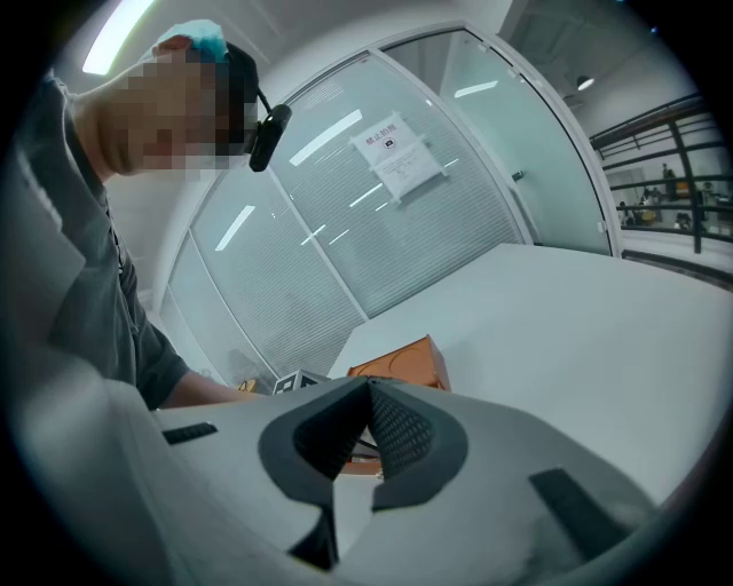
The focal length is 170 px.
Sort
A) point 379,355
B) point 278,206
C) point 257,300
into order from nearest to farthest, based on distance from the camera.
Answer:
point 379,355, point 278,206, point 257,300

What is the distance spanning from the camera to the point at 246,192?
102.5 centimetres

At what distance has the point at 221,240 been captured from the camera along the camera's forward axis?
1170mm

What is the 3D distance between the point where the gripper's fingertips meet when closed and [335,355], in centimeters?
121.2

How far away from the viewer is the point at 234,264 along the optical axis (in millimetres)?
1197

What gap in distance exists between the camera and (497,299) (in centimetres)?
44.6

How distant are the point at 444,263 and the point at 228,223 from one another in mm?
1607

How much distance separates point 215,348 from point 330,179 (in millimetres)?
2117

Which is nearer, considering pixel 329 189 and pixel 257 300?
pixel 329 189

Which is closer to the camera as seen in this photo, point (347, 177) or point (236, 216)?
point (347, 177)

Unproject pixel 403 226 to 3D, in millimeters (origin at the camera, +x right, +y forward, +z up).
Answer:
(208, 915, 355)

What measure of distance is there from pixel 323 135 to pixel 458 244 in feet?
3.46

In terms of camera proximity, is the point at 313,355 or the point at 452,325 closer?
the point at 452,325

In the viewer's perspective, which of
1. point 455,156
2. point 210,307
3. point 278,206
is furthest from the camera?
point 210,307

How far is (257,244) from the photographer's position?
110.9 centimetres

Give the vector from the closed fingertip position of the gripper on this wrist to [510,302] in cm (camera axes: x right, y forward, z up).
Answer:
(40.3, 28.8, 1.7)

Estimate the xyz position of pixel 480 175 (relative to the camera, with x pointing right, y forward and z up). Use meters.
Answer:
(0.637, 0.756, 0.638)

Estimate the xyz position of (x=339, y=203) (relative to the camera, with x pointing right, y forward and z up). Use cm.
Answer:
(-15.7, 94.4, 50.9)

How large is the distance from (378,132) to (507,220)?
2.939 ft

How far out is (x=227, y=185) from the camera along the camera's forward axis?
1042 mm

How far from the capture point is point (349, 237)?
38.79 inches

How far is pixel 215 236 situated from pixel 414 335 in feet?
5.56

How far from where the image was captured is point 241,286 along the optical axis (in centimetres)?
123.5

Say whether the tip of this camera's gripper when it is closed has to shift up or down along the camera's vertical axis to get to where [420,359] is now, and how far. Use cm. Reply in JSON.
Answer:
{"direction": "down", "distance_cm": 9.7}

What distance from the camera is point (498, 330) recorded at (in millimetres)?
348

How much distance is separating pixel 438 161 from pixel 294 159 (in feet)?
2.88

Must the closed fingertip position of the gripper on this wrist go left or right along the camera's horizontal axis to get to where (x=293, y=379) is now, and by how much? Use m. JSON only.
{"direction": "left", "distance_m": 0.091}
